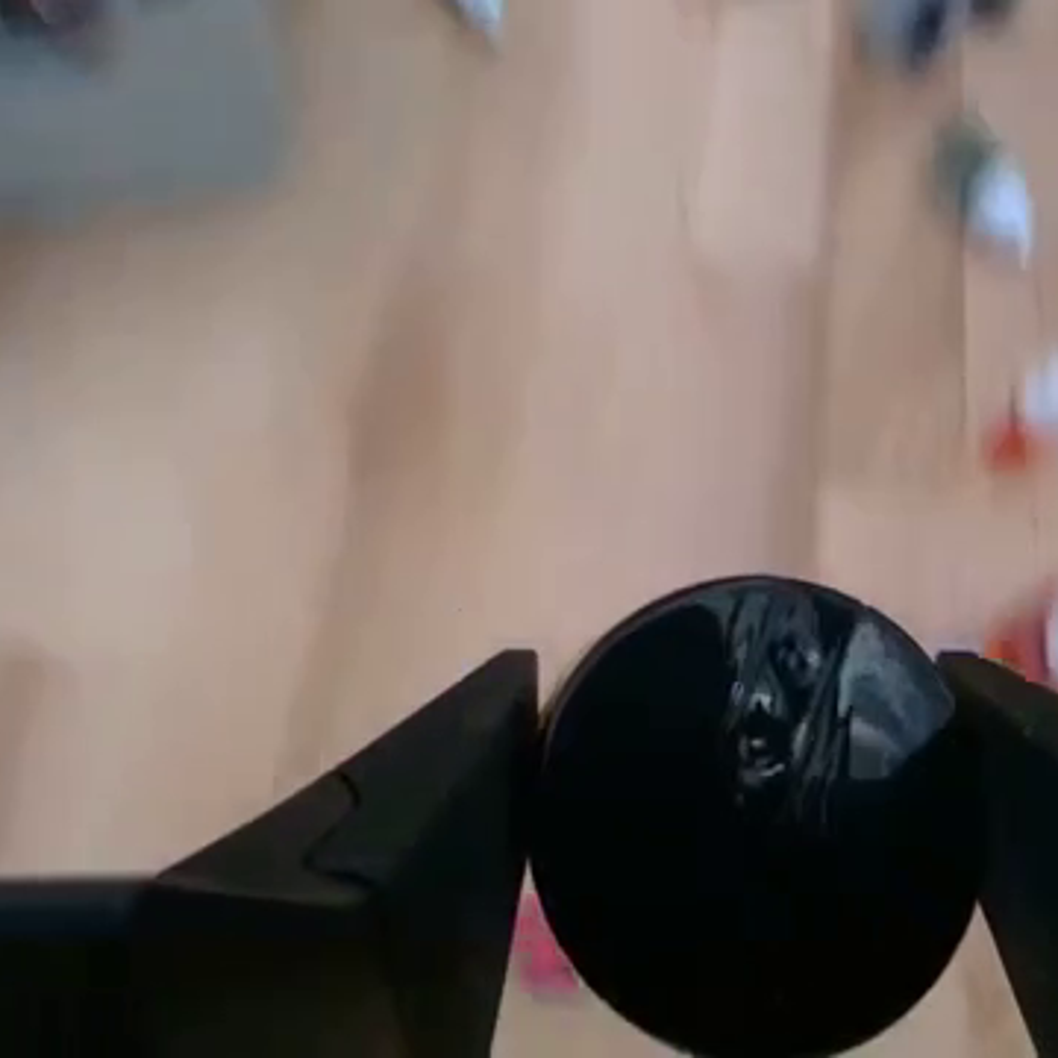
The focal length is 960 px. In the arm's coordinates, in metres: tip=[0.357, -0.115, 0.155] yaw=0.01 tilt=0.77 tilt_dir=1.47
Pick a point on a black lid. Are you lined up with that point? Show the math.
Black lid: at (753, 777)
Going straight down, the gripper lands at: (745, 703)
Gap right in the image ≈ -0.002 m
Gap up in the image ≈ -0.012 m
Image right, in the arm's axes = (cos(yaw), sin(yaw)) = (cos(0.01), sin(0.01)) = (1.000, 0.010)
Image up, in the arm's axes = (-sin(yaw), cos(yaw)) = (-0.010, 1.000)
Move = gap right × image right + gap up × image up = -0.002 × (1.000, 0.010) + (-0.012) × (-0.010, 1.000) = (-0.002, -0.012) m
Target = tip + move = (0.357, -0.115) + (-0.002, -0.012) = (0.355, -0.127) m
Length of the move = √((-0.002)² + (-0.012)²) = 0.012 m
Lined up (within 0.02 m)? 0.012 < 0.02, so yes
